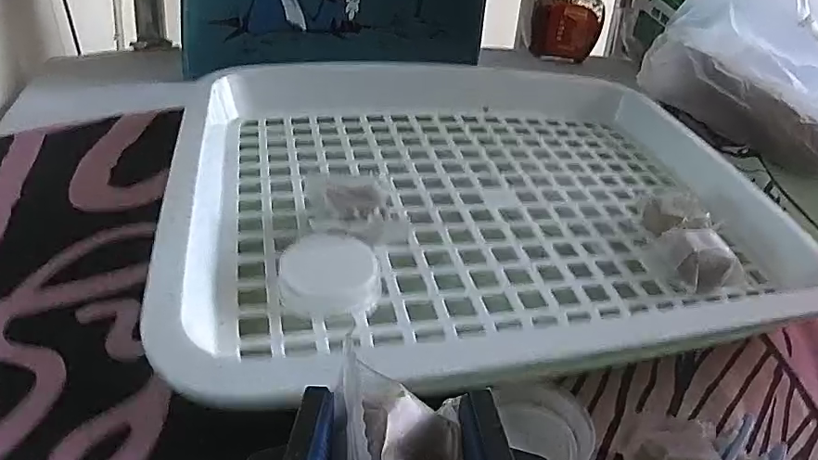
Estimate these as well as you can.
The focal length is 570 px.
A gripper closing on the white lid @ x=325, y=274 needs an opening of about 0.04 m.
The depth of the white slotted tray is 0.31 m.
